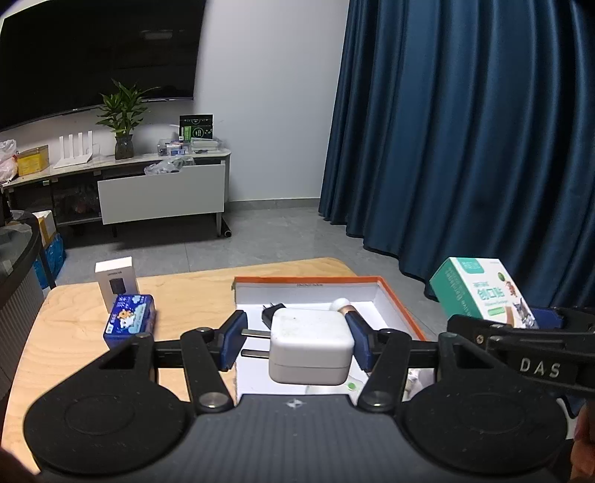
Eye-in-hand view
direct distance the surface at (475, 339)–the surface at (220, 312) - 13.2 inches
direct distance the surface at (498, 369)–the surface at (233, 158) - 68.8 inches
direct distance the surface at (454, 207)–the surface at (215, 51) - 58.7 inches
